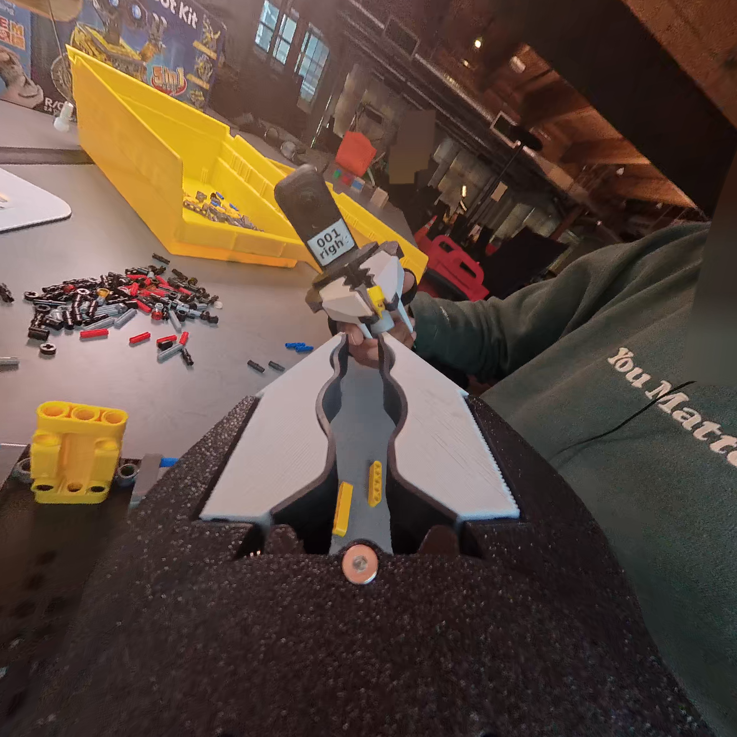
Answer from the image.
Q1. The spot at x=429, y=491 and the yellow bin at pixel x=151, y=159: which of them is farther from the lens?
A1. The yellow bin at pixel x=151, y=159

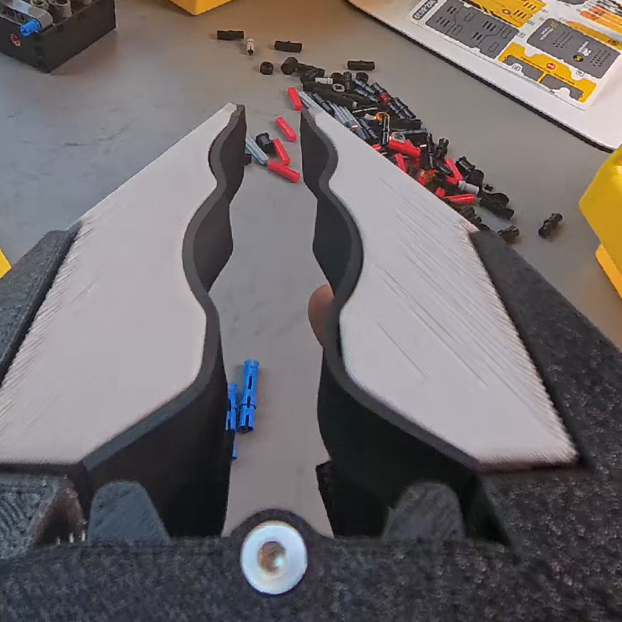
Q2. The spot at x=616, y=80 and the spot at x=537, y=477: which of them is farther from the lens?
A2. The spot at x=616, y=80

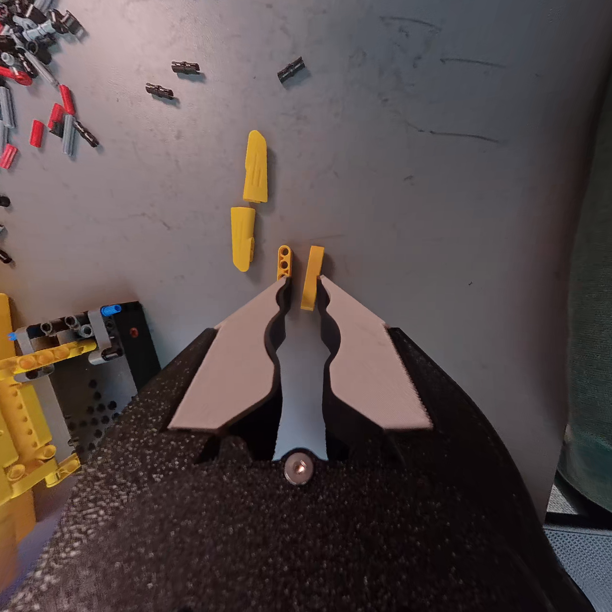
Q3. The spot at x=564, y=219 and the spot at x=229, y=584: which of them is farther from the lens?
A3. The spot at x=564, y=219

